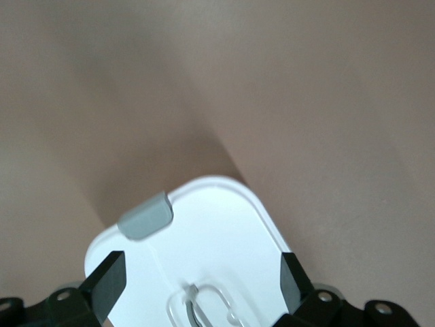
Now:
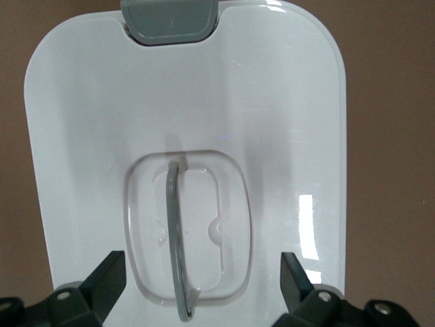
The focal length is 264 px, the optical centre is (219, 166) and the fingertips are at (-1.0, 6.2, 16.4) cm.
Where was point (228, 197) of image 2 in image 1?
[229, 296]
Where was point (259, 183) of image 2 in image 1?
[241, 281]
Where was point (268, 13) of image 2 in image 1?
[199, 197]
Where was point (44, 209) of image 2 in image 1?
out of view
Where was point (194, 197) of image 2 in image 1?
[210, 305]
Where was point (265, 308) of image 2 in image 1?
out of view
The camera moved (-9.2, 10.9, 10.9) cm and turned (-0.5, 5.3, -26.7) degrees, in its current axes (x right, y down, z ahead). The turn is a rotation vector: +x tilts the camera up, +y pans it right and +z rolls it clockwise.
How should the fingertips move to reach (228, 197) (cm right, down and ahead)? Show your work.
Same point in image 1: (229, 296)
Lens distortion: small
Without the rotation = (229, 296) rotated by (0.5, -5.3, 26.7) degrees = (146, 280)
Parallax in y = 280 − 197 = 83 px
Pixels from centre = 280 − 166 = 114 px
Depth = (focal length × move down − pixels from centre × move ahead) ÷ parallax = (264 × 10.9 − 114 × 10.9) ÷ 83 = (2877.6 − 1242.6) ÷ 83 = 1635 ÷ 83 = 19.7 cm
Right of the camera = (x − centre x) × depth ÷ focal length = (228 − 219) × 19.7 ÷ 264 = 0.7 cm
Down from the camera = (y − centre y) × depth ÷ focal length = (197 − 166) × 19.7 ÷ 264 = 2.3 cm
Offset = (right, down, depth) − fingertips = (0.7, 2.3, 19.7) − (-1.0, 6.2, 16.4) = (1.7, -3.9, 3.3) cm
Between the fingers? no
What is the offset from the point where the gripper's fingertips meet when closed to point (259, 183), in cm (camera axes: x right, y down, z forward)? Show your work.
Same point in image 1: (241, 281)
Lens distortion: small
Without the rotation = (241, 281) rotated by (0.5, -5.3, 26.7) degrees = (164, 271)
Parallax in x = 164 − 259 = -95 px
Pixels from centre = 164 − 219 = -55 px
Depth = (focal length × move right − pixels from centre × move ahead) ÷ parallax = (264 × (-9.2) − (-55) × 10.9) ÷ (-95) = (-2428.8 − (-599.5)) ÷ (-95) = -1829.3 ÷ (-95) = 19.3 cm
Right of the camera = (x − centre x) × depth ÷ focal length = (259 − 219) × 19.3 ÷ 264 = 2.9 cm
Down from the camera = (y − centre y) × depth ÷ focal length = (183 − 166) × 19.3 ÷ 264 = 1.2 cm
Offset = (right, down, depth) − fingertips = (2.9, 1.2, 19.3) − (-1.0, 6.2, 16.4) = (3.9, -5.0, 2.9) cm
Between the fingers? no
